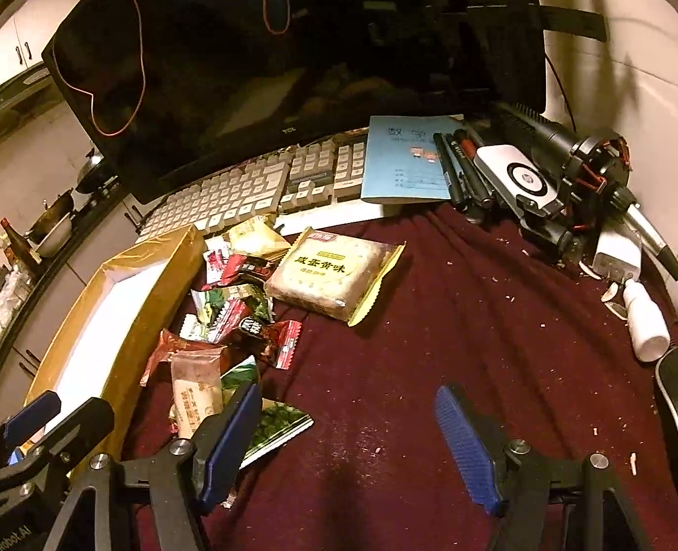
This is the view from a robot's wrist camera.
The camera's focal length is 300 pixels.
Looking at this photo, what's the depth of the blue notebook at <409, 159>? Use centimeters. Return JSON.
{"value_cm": 29.1}
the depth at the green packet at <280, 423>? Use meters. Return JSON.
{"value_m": 0.153}
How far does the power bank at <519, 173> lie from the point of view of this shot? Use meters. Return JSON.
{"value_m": 0.214}
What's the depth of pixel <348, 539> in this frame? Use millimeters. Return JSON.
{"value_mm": 102}
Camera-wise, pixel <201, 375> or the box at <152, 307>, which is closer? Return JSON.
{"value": "pixel <201, 375>"}
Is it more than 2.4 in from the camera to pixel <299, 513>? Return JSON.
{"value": true}
